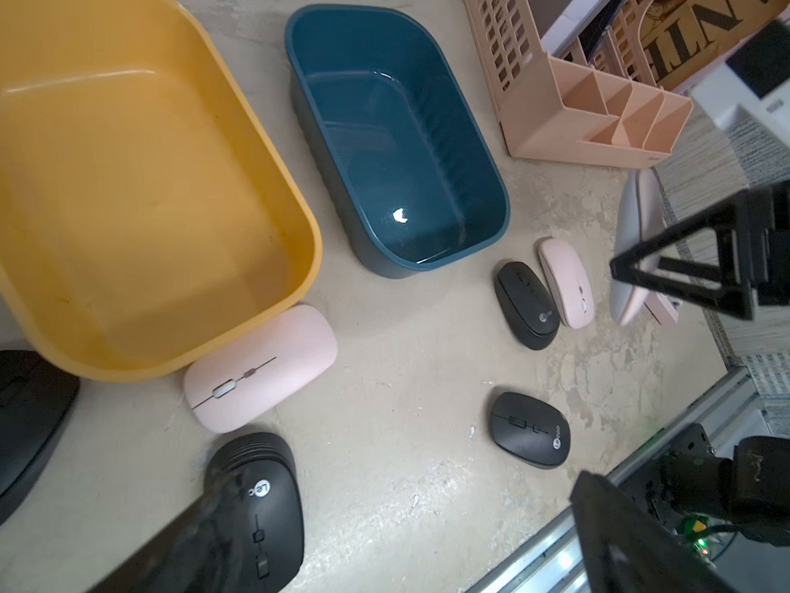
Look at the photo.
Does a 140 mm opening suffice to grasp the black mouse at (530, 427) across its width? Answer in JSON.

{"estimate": true}

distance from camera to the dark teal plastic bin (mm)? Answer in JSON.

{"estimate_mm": 377}

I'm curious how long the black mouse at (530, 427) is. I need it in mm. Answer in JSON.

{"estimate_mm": 86}

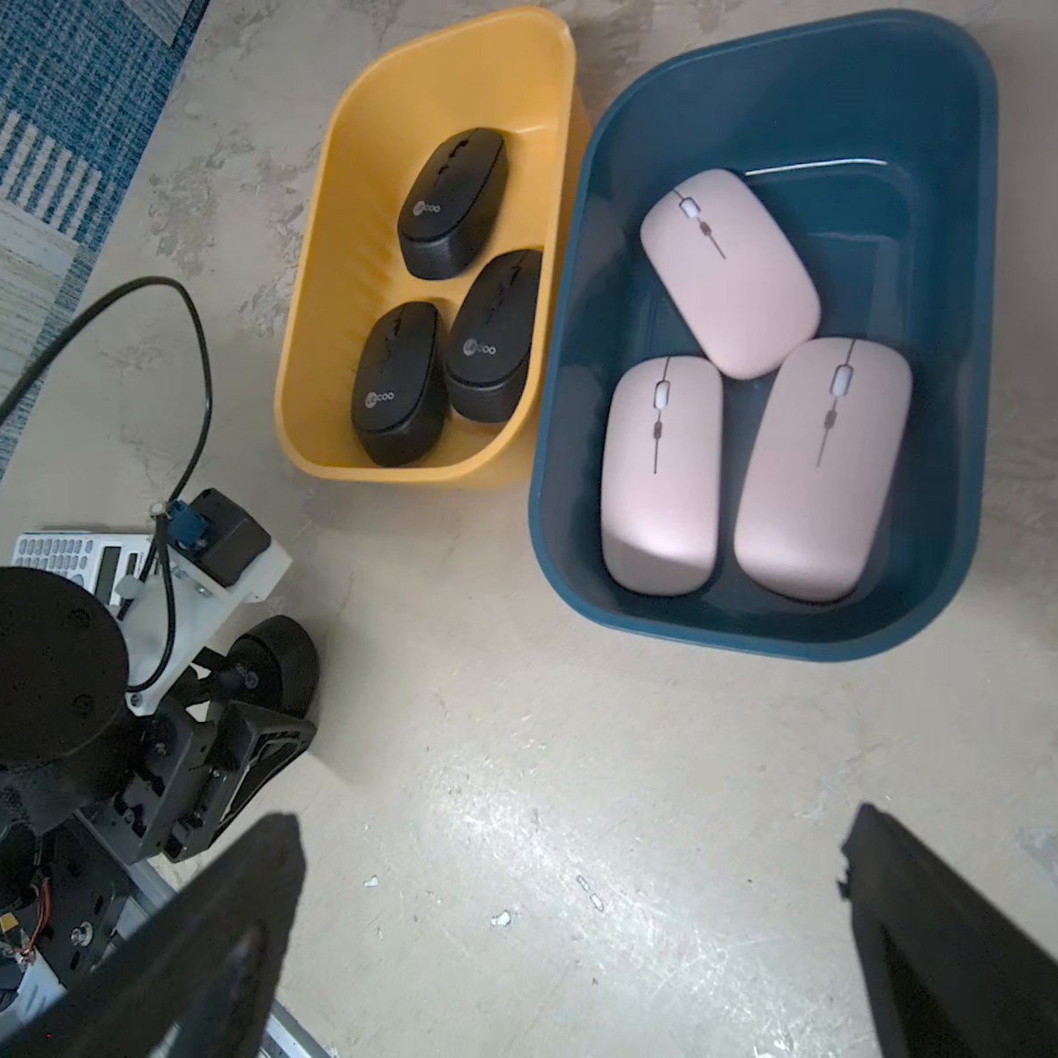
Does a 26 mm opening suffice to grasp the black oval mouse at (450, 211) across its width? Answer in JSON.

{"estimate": false}

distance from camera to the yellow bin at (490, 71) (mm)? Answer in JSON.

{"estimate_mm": 348}

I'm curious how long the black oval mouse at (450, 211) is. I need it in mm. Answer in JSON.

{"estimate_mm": 93}

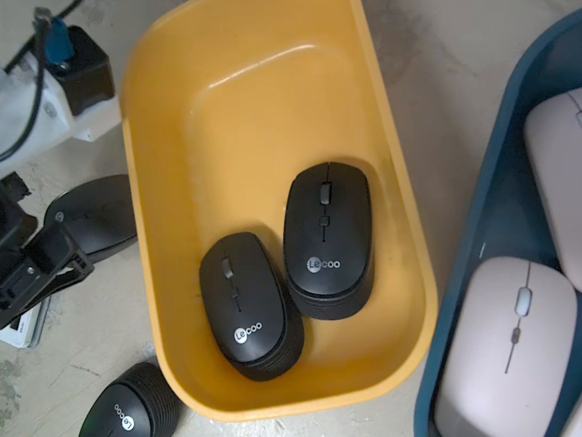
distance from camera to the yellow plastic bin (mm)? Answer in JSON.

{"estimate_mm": 303}

